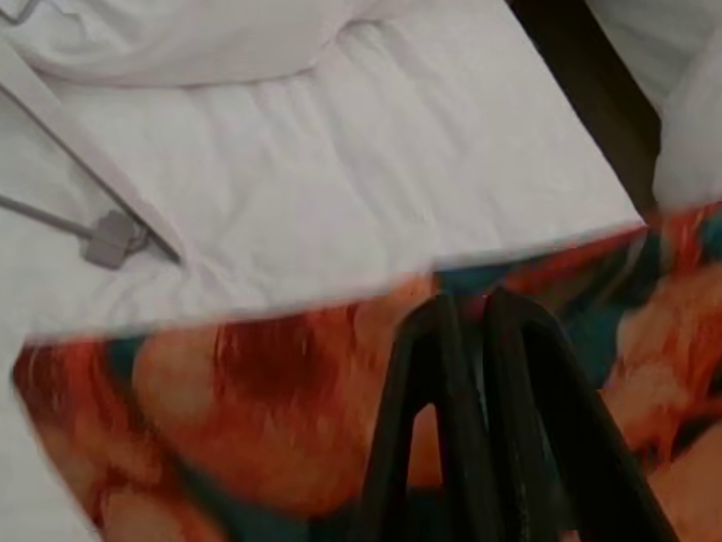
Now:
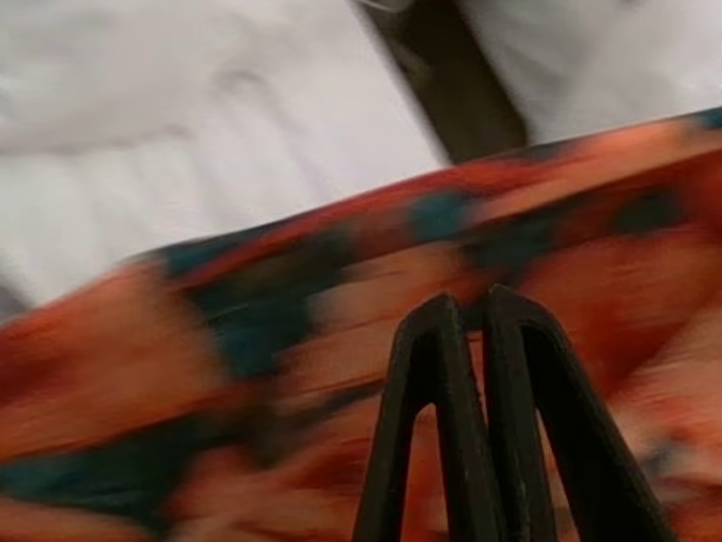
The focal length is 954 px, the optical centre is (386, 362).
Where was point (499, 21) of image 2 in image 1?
[619, 0]
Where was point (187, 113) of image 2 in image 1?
[314, 55]
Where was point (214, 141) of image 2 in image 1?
[343, 84]
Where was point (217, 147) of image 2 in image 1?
[347, 90]
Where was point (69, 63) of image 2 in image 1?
out of view
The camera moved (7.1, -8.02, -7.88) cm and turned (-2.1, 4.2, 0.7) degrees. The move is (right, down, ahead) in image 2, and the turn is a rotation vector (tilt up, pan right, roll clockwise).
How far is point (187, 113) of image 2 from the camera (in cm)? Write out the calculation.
Same point in image 1: (314, 55)
Lens distortion: small
Corrected for the turn = (314, 55) rotated by (2.1, -4.2, -0.7) degrees = (238, 14)
Disparity in y = 14 - 113 = -99 px
Pixels from centre = 14 - 362 = -348 px
Depth = (focal length × move down - pixels from centre × move ahead) / disparity = (954 × (-8.02) - (-348) × (-7.88)) / (-99) = (-7651.08 - 2742.24) / (-99) = -10393.32 / (-99) = 105.0 cm
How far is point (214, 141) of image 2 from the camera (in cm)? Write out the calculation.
Same point in image 1: (343, 84)
Lens distortion: small
Corrected for the turn = (343, 84) rotated by (2.1, -4.2, -0.7) degrees = (268, 45)
Disparity in y = 45 - 141 = -96 px
Pixels from centre = 45 - 362 = -317 px
Depth = (focal length × move down - pixels from centre × move ahead) / disparity = (954 × (-8.02) - (-317) × (-7.88)) / (-96) = (-7651.08 - 2497.96) / (-96) = -10149.04 / (-96) = 105.7 cm
